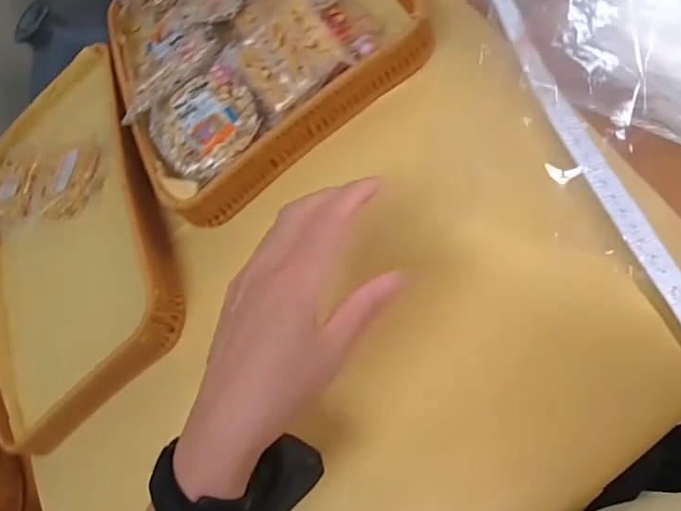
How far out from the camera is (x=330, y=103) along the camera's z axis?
40.9 cm

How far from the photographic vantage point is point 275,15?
16.07 inches

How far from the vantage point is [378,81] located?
42.0 cm

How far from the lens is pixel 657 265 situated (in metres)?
0.307

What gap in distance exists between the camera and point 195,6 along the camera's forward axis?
47.3 cm

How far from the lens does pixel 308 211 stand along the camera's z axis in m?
0.278

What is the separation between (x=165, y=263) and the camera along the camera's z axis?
0.448 metres

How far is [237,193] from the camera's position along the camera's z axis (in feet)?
1.435

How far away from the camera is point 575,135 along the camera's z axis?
1.173ft
